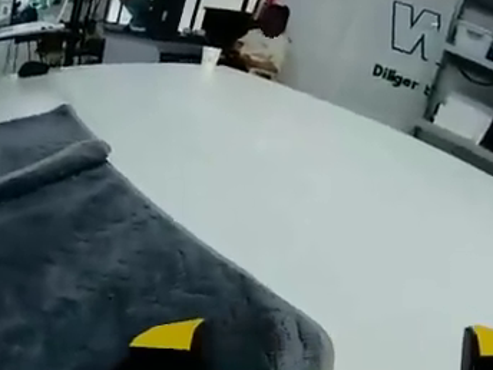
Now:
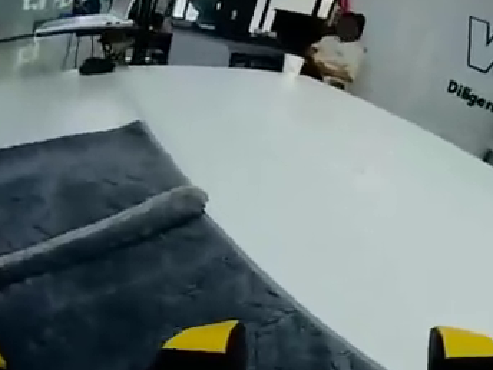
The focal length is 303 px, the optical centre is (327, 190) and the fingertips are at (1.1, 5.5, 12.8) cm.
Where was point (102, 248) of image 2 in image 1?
[30, 185]
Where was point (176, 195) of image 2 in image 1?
[85, 146]
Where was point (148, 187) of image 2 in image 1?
[67, 144]
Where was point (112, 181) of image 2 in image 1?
[43, 146]
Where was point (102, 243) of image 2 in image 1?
[30, 180]
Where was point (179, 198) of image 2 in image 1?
[87, 148]
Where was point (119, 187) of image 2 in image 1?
[48, 149]
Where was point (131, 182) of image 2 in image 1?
[57, 146]
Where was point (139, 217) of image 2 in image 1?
[57, 161]
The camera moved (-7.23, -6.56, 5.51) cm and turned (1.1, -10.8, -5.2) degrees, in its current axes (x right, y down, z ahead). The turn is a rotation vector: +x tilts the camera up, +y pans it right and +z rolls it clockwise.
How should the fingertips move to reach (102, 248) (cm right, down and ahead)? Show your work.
Match in image 1: (30, 185)
Lens distortion: too large to triangulate
Depth ≈ 17.2 cm
Right of the camera ≈ -16.3 cm
Down from the camera ≈ 4.3 cm
From the fingertips = (right, down, depth) - fingertips = (-16.3, 4.3, 17.2) - (1.1, 5.5, 12.8) = (-17.4, -1.2, 4.4) cm
Would the fingertips close on that exact spot? no
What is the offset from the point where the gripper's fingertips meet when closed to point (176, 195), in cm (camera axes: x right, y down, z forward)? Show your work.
Match in image 1: (85, 146)
Lens distortion: too large to triangulate
Depth ≈ 22.3 cm
Right of the camera ≈ -12.1 cm
Down from the camera ≈ 0.5 cm
From the fingertips = (right, down, depth) - fingertips = (-12.1, 0.5, 22.3) - (1.1, 5.5, 12.8) = (-13.2, -5.0, 9.5) cm
Would the fingertips close on that exact spot? no
